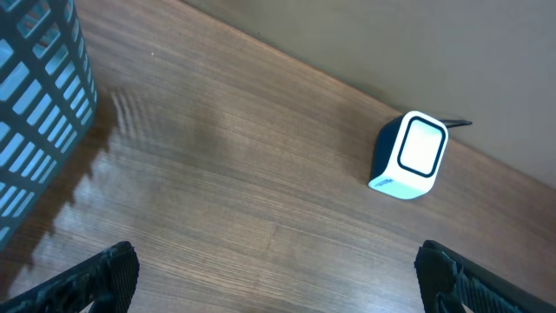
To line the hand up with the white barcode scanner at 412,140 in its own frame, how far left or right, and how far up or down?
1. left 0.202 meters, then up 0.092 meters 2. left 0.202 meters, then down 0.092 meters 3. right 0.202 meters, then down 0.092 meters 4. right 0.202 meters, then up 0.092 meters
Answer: 3. right 0.202 meters, then down 0.092 meters
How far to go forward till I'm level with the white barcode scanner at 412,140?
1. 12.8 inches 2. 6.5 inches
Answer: 1. 12.8 inches
